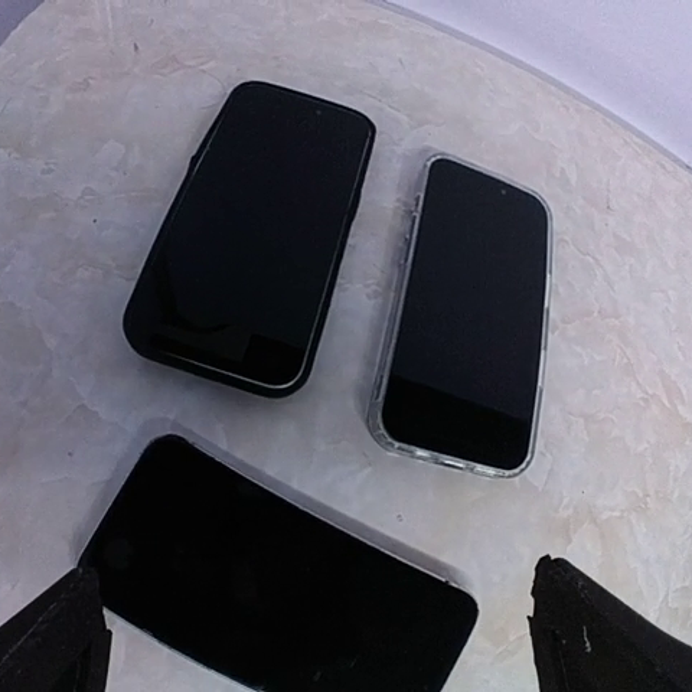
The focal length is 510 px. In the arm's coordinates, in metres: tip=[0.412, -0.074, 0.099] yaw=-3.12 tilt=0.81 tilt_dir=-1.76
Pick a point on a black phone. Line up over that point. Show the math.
Black phone: pixel (456, 402)
Spot straight below the gripper: (268, 564)
Offset right in the picture: about 0.077 m
Offset up in the picture: about 0.060 m
Picture right, in the arm's axes = (cos(yaw), sin(yaw)) = (cos(-3.12), sin(-3.12)) = (-1.000, -0.022)
Picture up, in the arm's axes = (-sin(yaw), cos(yaw)) = (0.022, -1.000)
Move = offset right * picture right + offset up * picture up = 0.077 * (-1.000, -0.022) + 0.060 * (0.022, -1.000) = (-0.076, -0.062) m
Target = tip + move = (0.412, -0.074) + (-0.076, -0.062) = (0.336, -0.136) m
Length of the move = sqrt((-0.076)^2 + (-0.062)^2) = 0.098 m
Lined up before the move (within 0.02 m)? 0.098 >= 0.02, so no
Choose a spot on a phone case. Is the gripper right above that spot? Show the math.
Phone case: pixel (375, 424)
Spot straight below the gripper: (268, 564)
Offset right in the picture: about 0.043 m
Offset up in the picture: about 0.053 m
Picture right, in the arm's axes = (cos(yaw), sin(yaw)) = (cos(-3.12), sin(-3.12)) = (-1.000, -0.022)
Picture up, in the arm's axes = (-sin(yaw), cos(yaw)) = (0.022, -1.000)
Move = offset right * picture right + offset up * picture up = 0.043 * (-1.000, -0.022) + 0.053 * (0.022, -1.000) = (-0.042, -0.054) m
Target = tip + move = (0.412, -0.074) + (-0.042, -0.054) = (0.370, -0.128) m
Length of the move = sqrt((-0.042)^2 + (-0.054)^2) = 0.068 m
Lined up (within 0.02 m)? 0.068 >= 0.02, so no
